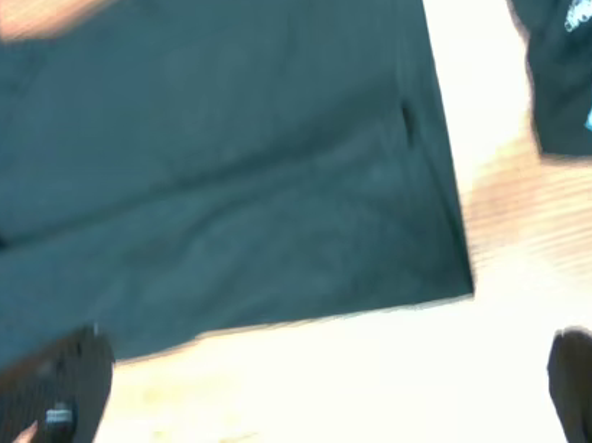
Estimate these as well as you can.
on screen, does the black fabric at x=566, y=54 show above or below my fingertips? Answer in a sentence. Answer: In the picture, the black fabric at x=566, y=54 is above the fingertips.
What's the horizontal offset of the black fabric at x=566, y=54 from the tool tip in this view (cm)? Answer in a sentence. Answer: Measured sideways from the fingers, the position of the black fabric at x=566, y=54 is 15.0 cm to the right.
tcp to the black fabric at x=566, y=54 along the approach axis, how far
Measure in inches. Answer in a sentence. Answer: Looking down the gripper's axis, the fingertips are behind the black fabric at x=566, y=54 by 9.2 in.
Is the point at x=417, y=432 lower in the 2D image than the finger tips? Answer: Yes.
